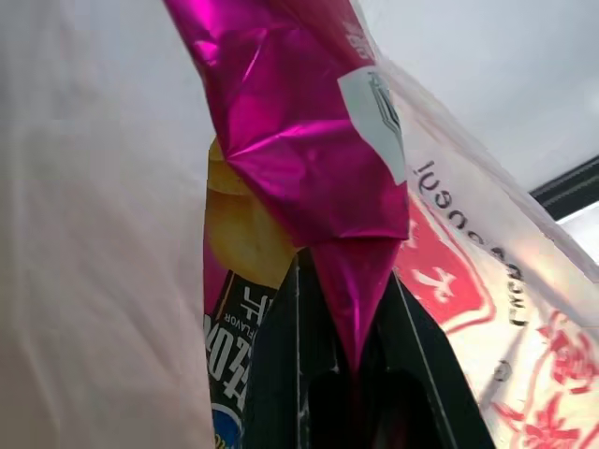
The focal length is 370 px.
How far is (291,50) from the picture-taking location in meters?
0.08

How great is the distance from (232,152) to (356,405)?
54 mm

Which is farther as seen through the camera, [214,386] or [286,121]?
[214,386]

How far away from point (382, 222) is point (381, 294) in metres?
0.01

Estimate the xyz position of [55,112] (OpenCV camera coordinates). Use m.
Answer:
(-0.176, -0.082, 0.269)

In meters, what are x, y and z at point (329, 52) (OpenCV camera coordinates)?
(0.008, -0.038, 0.082)

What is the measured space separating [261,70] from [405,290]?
5.5 cm

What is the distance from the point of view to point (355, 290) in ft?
0.21

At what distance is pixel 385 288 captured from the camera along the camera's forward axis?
67 mm

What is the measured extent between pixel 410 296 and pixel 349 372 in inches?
0.69

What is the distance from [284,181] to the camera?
0.246 ft

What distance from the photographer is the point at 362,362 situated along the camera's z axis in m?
0.06

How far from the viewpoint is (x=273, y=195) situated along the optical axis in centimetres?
7.5

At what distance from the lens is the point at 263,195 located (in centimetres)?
7.6

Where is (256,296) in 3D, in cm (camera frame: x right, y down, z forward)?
(-1.1, 2.1, 10.6)

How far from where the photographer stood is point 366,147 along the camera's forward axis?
7.6 cm

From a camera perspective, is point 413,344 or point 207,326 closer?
point 413,344

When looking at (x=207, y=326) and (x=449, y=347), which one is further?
(x=207, y=326)

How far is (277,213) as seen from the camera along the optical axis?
75 mm

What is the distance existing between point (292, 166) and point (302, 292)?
0.03 m
